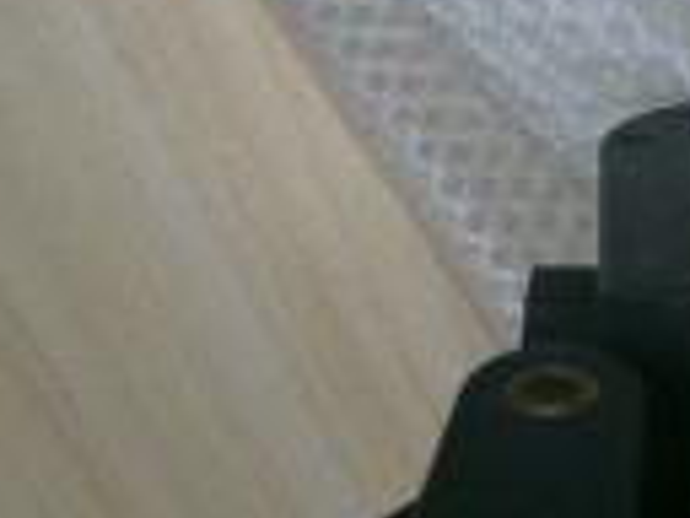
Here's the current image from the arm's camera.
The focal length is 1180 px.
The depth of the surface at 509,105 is 11 centimetres.
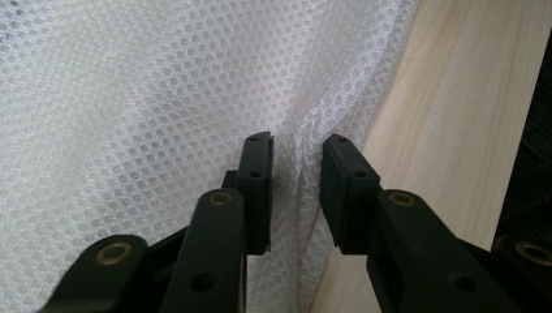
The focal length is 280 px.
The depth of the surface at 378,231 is 7 centimetres.
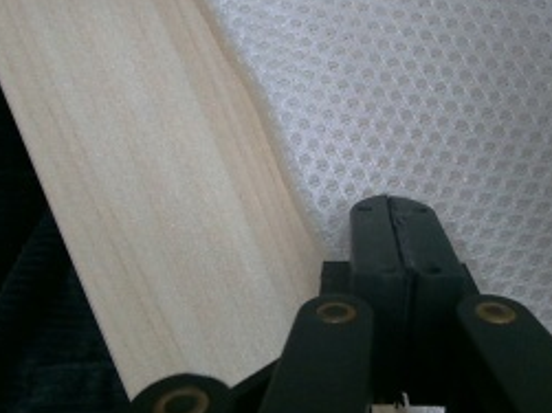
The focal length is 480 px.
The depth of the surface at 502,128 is 11 centimetres.
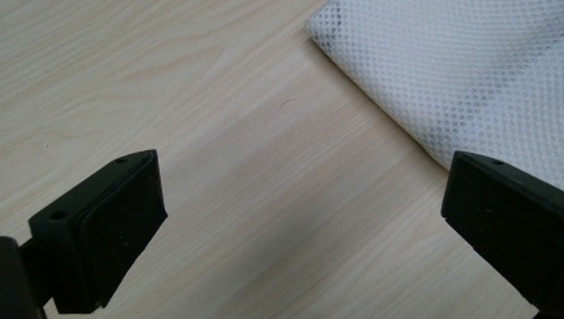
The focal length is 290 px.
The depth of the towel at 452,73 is 18 centimetres.
